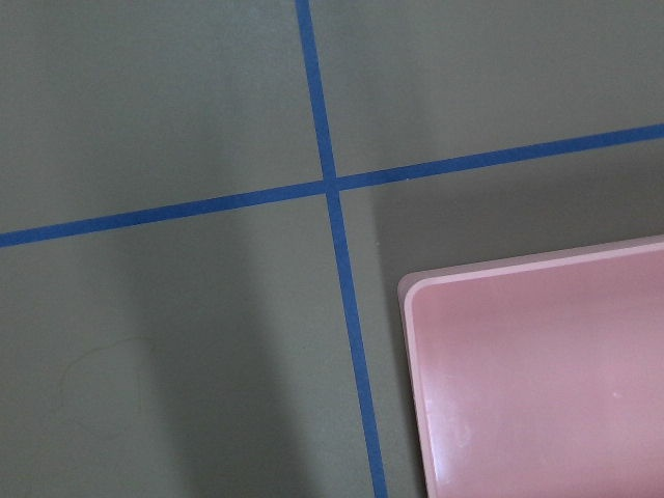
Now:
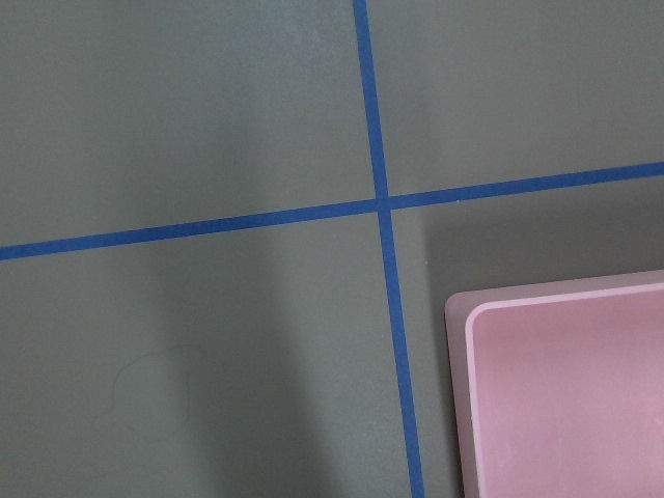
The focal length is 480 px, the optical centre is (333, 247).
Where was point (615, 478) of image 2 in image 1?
[576, 454]
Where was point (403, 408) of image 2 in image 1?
[359, 392]
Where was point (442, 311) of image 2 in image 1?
[395, 293]
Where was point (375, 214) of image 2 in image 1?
[323, 195]
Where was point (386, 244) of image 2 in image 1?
[336, 226]
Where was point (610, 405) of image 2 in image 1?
[568, 380]
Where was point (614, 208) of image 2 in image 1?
[566, 181]
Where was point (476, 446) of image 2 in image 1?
[421, 426]
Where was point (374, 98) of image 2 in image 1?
[317, 76]
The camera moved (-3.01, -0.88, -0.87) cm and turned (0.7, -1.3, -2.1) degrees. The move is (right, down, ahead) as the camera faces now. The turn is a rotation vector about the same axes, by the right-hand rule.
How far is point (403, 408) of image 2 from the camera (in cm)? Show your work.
In image 1: (359, 392)
Lens distortion: small
With the camera's turn undone = (359, 392) rotated by (-0.7, 1.3, 2.1) degrees = (365, 400)
Disparity in x = 365 - 403 = -38 px
Pixels from centre = 365 - 333 = 32 px
Depth = (focal length · move right - pixels from centre · move ahead) / disparity = (480 · (-3.01) - 32 · (-0.87)) / (-38) = (-1444.8 - (-27.84)) / (-38) = -1416.96 / (-38) = 37.3 cm
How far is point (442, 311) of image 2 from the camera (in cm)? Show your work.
In image 1: (395, 293)
Lens distortion: small
With the camera's turn undone = (395, 293) rotated by (-0.7, 1.3, 2.1) degrees = (404, 302)
Disparity in x = 404 - 442 = -38 px
Pixels from centre = 404 - 333 = 71 px
Depth = (focal length · move right - pixels from centre · move ahead) / disparity = (480 · (-3.01) - 71 · (-0.87)) / (-38) = (-1444.8 - (-61.77)) / (-38) = -1383.03 / (-38) = 36.4 cm
